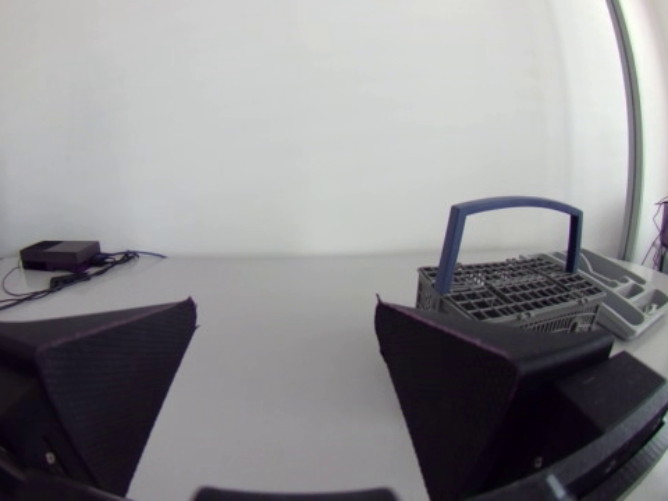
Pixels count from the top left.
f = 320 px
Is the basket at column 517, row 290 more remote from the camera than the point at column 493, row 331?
yes
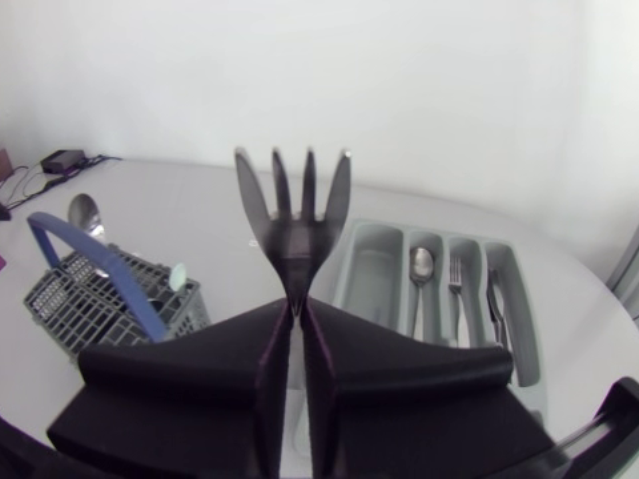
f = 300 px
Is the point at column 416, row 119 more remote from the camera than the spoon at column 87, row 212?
yes
